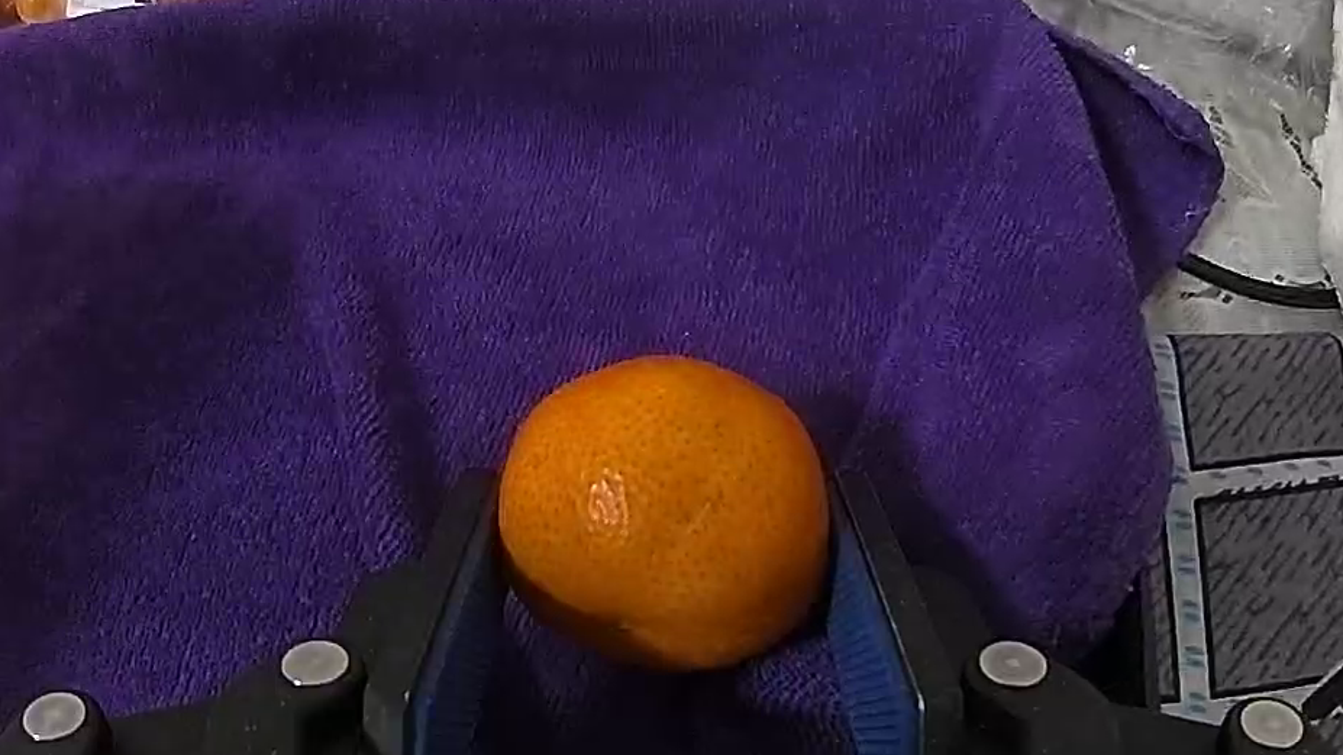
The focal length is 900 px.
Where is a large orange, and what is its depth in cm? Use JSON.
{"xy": [664, 507], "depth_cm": 9.8}
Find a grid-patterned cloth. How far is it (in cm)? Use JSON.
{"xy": [1293, 573], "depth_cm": 11.2}
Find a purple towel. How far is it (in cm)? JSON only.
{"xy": [254, 265], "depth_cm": 17.4}
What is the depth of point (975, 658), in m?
0.07
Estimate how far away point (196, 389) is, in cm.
15.6
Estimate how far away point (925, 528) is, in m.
0.12
